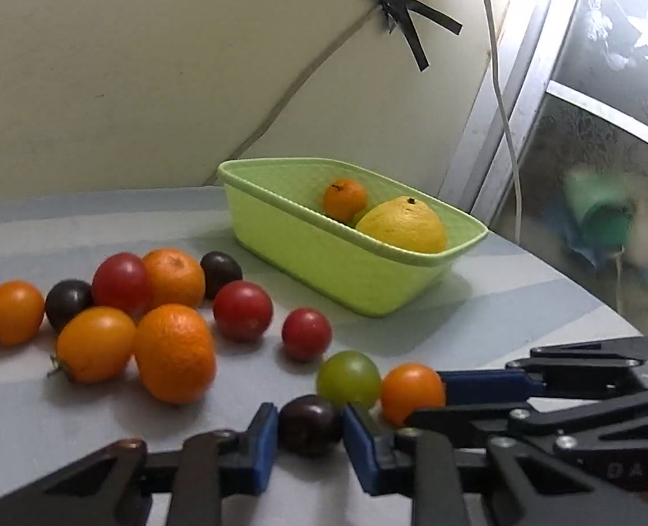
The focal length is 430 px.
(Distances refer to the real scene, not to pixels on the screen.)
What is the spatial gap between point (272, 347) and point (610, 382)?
170 mm

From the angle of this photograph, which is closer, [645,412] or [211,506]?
[211,506]

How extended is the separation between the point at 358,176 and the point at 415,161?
26.2 centimetres

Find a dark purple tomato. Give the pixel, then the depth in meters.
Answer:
(310, 425), 0.144 meters

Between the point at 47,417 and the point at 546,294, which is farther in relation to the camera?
the point at 546,294

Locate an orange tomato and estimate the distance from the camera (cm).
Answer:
(412, 393), 17.2 cm

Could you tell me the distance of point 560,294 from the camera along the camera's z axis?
41.2 cm

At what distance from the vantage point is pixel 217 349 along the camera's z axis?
19.5 cm

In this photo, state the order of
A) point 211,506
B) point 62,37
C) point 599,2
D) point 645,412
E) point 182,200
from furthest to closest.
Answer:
point 599,2 → point 182,200 → point 62,37 → point 645,412 → point 211,506

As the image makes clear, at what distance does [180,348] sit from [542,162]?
0.670 meters

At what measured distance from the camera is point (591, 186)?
575 millimetres

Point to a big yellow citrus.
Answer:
[400,224]

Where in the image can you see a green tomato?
[348, 378]

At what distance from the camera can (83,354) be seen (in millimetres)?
140

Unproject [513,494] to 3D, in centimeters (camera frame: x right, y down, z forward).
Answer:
(3.6, 4.2, 6.5)

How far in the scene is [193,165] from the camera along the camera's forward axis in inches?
16.27

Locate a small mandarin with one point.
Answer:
[344,198]

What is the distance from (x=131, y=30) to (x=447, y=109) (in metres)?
0.475

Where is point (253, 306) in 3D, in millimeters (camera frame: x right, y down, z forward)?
(-33, 20, 198)

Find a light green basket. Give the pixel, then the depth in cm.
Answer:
[307, 246], 25.7 cm

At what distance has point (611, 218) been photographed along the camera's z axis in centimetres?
55.8

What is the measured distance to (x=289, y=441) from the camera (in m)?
0.146

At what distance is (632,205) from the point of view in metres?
0.528
